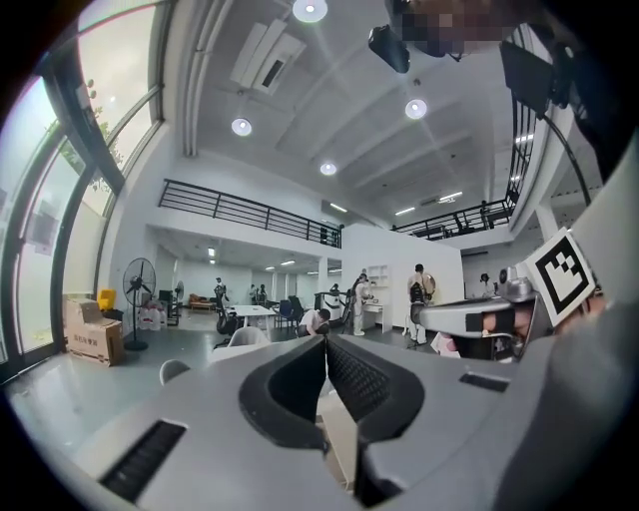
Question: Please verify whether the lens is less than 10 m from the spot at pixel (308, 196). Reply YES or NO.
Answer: YES.

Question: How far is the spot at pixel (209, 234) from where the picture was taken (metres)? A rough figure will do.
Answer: Roughly 3.12 m.

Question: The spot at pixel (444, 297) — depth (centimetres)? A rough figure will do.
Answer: Somewhere near 288 cm.

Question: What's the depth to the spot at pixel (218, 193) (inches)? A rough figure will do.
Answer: That's 134 in.

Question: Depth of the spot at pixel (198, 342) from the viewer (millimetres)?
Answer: The camera is 2302 mm from the spot at pixel (198, 342).

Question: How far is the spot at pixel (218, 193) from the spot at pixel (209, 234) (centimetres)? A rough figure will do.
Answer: They're about 119 cm apart.

